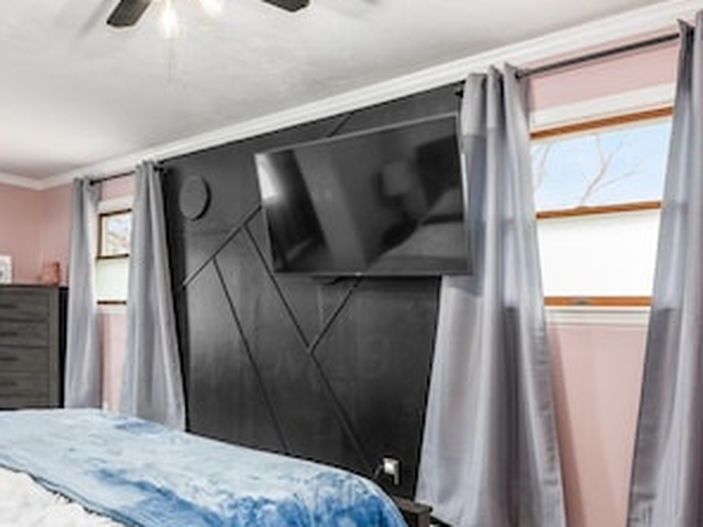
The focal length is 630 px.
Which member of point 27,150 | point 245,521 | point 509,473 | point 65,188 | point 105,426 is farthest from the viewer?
point 65,188

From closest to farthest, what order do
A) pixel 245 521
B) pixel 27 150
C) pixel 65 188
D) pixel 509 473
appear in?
1. pixel 245 521
2. pixel 509 473
3. pixel 27 150
4. pixel 65 188

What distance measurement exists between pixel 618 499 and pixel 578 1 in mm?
2080

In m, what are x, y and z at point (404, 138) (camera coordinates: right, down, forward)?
(0.22, -0.57, 3.25)

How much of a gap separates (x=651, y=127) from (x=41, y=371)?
4408 millimetres

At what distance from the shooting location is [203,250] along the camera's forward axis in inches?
173

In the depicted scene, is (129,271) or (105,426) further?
(129,271)

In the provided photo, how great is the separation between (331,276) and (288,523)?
7.17ft

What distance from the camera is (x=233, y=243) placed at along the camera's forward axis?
13.9 feet

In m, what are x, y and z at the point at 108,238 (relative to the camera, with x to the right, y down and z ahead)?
(-2.09, -0.21, 5.20)

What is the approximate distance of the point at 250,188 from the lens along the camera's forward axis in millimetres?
4200

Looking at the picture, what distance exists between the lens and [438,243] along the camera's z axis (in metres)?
3.21

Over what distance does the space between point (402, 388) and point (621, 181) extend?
54.5 inches

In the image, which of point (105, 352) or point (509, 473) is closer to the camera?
point (509, 473)

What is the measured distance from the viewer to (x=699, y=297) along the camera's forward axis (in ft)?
8.69

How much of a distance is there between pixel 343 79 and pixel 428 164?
781 millimetres

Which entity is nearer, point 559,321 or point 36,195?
point 559,321

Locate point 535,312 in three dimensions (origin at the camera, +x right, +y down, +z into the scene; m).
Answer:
(0.79, 0.24, 3.02)

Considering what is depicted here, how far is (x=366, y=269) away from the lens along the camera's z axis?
11.3ft

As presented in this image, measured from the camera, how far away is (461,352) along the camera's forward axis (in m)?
3.18

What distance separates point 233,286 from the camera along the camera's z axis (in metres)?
4.20

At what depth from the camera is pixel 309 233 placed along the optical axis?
3.64m

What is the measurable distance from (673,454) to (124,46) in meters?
2.93
